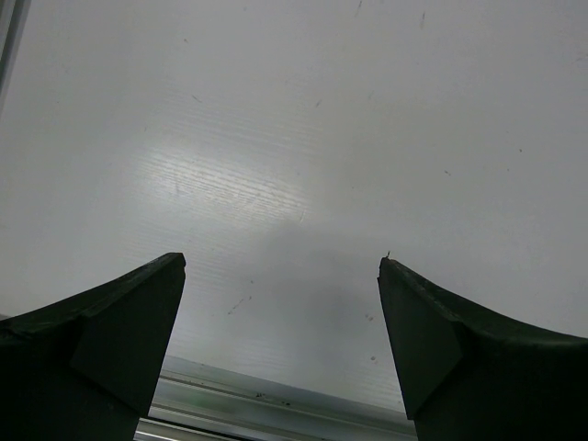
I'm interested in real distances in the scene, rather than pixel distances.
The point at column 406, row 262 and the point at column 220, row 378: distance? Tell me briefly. Straight line: 21.3 cm.
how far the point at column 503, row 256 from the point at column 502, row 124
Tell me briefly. Roughly 13.1 cm.
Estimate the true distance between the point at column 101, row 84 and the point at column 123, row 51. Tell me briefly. Looks like 3.7 cm.
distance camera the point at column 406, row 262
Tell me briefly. Around 35.0 cm.
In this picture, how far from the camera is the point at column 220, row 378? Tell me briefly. Around 34.8 cm.
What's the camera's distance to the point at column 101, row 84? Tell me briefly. About 34.1 cm.
